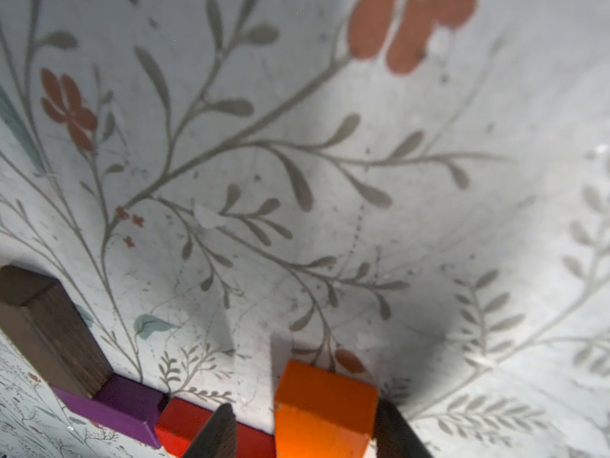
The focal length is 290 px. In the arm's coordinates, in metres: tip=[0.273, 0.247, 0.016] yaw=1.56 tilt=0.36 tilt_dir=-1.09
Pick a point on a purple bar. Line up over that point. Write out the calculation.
Purple bar: at (124, 407)
Where the gripper would land: (314, 414)
Offset right in the picture ≈ -0.093 m
Offset up in the picture ≈ -0.042 m, ignoring height (the point only appears above the landing spot because of the viewpoint)
Picture right, in the arm's axes = (cos(yaw), sin(yaw)) = (cos(1.56), sin(1.56)) = (0.011, 1.000)
Picture up, in the arm's axes = (-sin(yaw), cos(yaw)) = (-1.000, 0.011)
Move = offset right × picture right + offset up × picture up = -0.093 × (0.011, 1.000) + (-0.042) × (-1.000, 0.011) = (0.041, -0.093) m
Target = tip + move = (0.273, 0.247) + (0.041, -0.093) = (0.314, 0.154) m
Distance to move = √(0.041² + (-0.093)²) = 0.102 m
Already lined up (within 0.02 m)? 0.102 ≥ 0.02, so no
